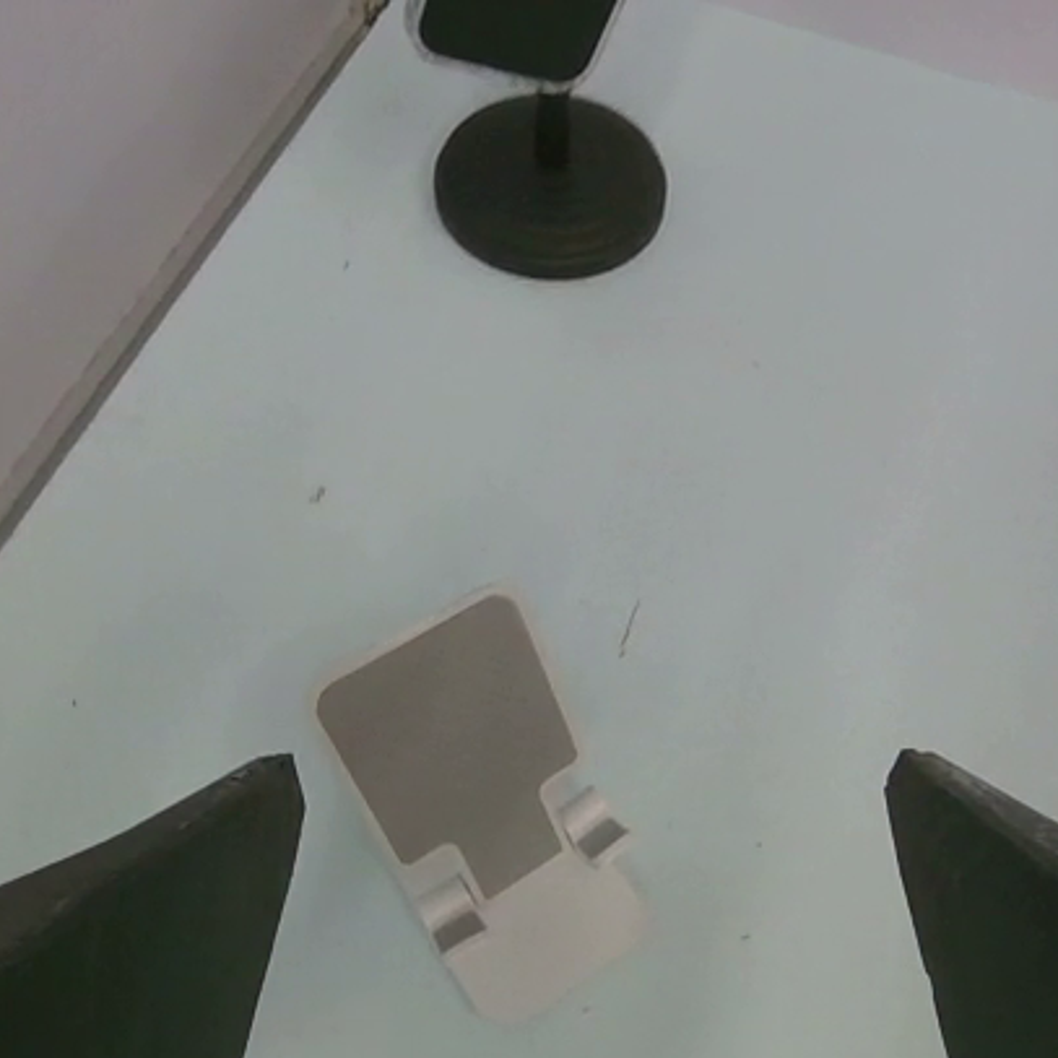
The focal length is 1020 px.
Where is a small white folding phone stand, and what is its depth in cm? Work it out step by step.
Position in the image: (448, 729)
Opposite edges: (393, 862), (567, 775)
Span in the image = √((567 - 393)² + (862 - 775)²) = 195 px
True span ≈ 5.6 cm
Distance from the camera = focal length · true span / span in the image = 1020 · 5.6 / 195 = 29.3 cm
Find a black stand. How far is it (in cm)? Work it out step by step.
Position in the image: (547, 183)
Opposite edges: (435, 187), (664, 187)
Span in the image = 664 - 435 = 229 px
True span ≈ 11.0 cm
Distance from the camera = focal length · true span / span in the image = 1020 · 11.0 / 229 = 49.0 cm
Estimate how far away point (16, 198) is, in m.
0.42
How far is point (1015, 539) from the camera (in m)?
0.43
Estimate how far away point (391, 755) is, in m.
0.27
